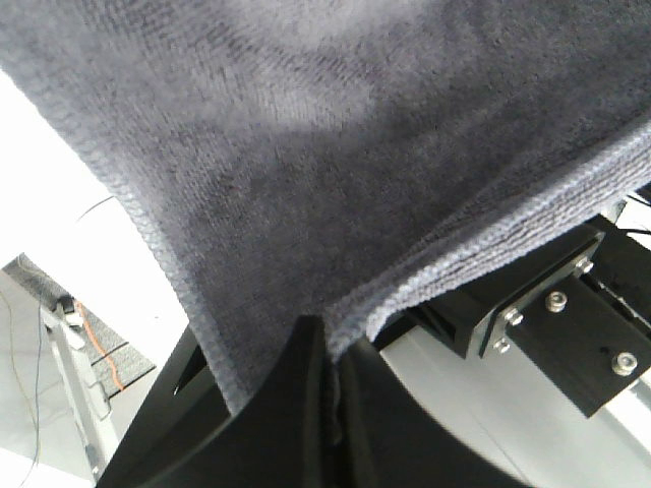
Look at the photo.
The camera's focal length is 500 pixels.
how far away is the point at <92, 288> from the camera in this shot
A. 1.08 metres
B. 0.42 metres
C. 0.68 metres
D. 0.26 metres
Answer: B
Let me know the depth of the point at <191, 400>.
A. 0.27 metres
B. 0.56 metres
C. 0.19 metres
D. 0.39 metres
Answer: A
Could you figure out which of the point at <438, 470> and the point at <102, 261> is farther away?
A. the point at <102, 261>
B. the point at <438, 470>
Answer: A
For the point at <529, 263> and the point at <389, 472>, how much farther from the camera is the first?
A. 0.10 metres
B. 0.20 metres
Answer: B
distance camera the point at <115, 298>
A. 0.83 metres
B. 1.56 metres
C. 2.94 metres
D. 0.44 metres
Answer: D
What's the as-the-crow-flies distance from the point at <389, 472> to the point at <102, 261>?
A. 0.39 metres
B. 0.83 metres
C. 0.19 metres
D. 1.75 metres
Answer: A
